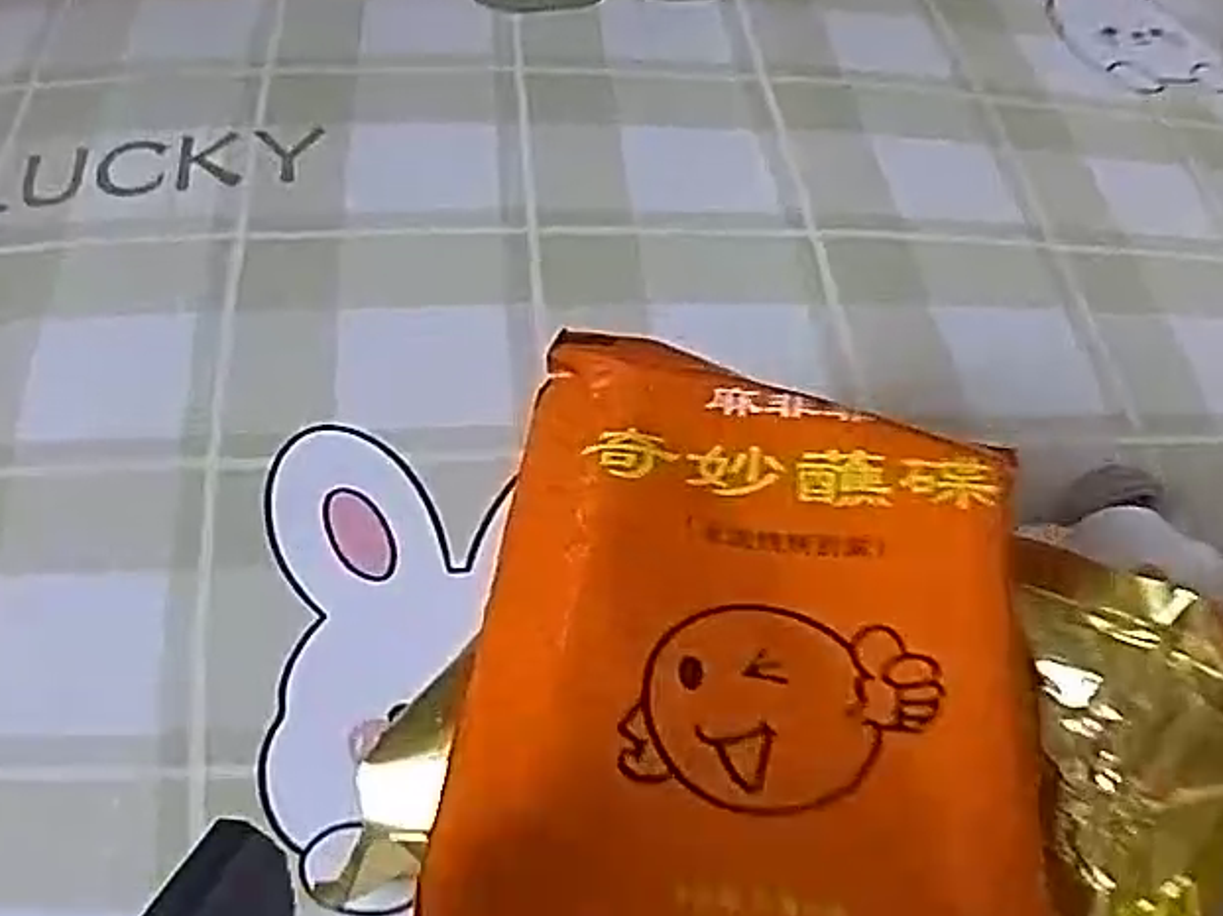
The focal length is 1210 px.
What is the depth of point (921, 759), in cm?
14.9
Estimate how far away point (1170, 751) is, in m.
0.16
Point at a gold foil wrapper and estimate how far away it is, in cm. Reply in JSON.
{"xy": [1176, 738], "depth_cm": 16.0}
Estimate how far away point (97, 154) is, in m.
0.25
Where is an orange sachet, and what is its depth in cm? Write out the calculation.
Position in the image: (740, 808)
Edge pixels: (473, 667), (1040, 779)
Apparent size = sqrt((1040 - 473)^2 + (779 - 667)^2) = 578 px
Physical size ≈ 7.4 cm
Distance from the camera = focal length * physical size / apparent size = 1210 * 7.4 / 578 = 15.5 cm
